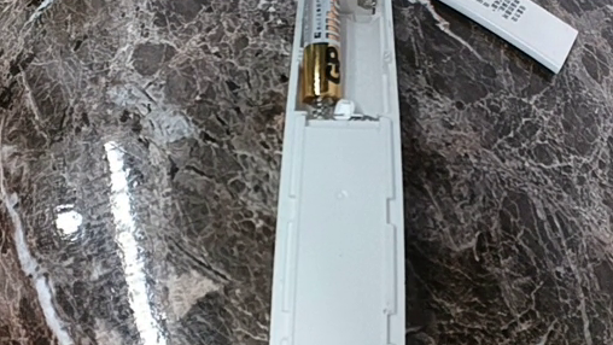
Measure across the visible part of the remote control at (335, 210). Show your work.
Real size ~ 2.8 cm
Endpoints: (278, 210), (403, 212)
Apparent size = sqrt((403 - 278)**2 + (212 - 210)**2) = 125 px
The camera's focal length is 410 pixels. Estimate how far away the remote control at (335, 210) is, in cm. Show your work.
Distance from the camera = focal length * real size / apparent size = 410 * 2.8 / 125 = 9.2 cm
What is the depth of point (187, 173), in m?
0.121
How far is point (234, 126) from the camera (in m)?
0.127
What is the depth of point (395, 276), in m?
0.087
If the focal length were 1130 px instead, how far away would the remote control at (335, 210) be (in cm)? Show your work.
Distance from the camera = focal length * real size / apparent size = 1130 * 2.8 / 125 = 25.3 cm
